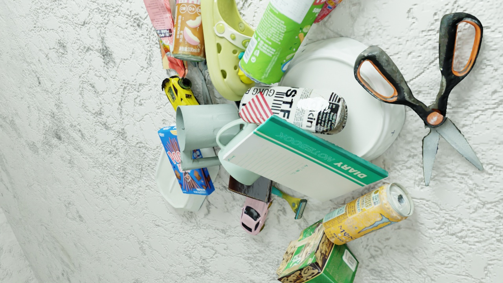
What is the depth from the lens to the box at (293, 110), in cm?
54.2
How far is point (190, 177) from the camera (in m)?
0.758
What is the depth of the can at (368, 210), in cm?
58.3
